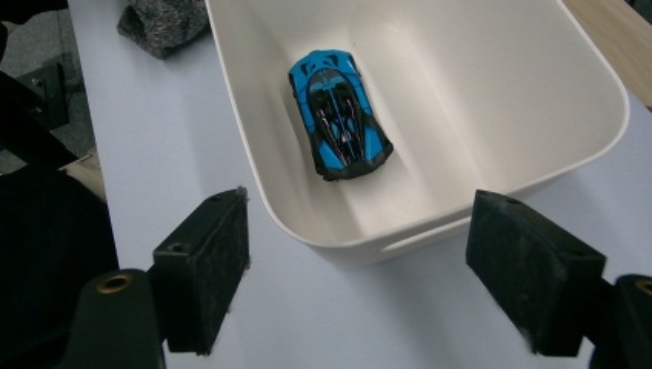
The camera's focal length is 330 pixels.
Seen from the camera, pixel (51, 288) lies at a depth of thirty-five centimetres.
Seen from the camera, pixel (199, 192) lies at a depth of thirty-two centimetres.
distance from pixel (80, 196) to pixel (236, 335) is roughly thirty-one centimetres
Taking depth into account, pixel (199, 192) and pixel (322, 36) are twenty-one centimetres apart.
